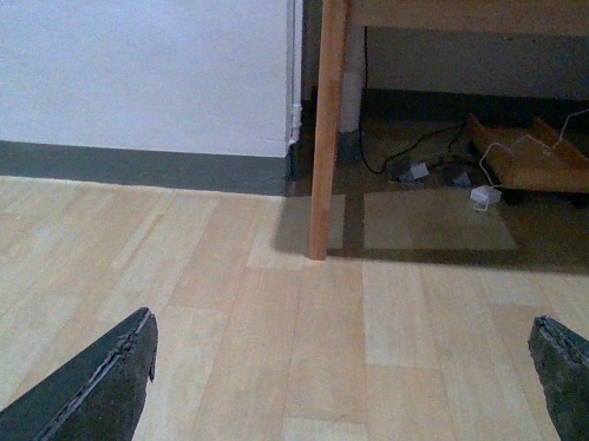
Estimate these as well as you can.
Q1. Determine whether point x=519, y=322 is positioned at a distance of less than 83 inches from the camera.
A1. Yep.

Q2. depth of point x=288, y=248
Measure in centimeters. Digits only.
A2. 104.2

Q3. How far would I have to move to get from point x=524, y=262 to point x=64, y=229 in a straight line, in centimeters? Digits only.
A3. 103.4

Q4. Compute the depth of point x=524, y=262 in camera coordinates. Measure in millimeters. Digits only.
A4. 1027

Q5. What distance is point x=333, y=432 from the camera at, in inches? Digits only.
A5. 25.8

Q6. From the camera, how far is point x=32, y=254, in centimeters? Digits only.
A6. 99.7

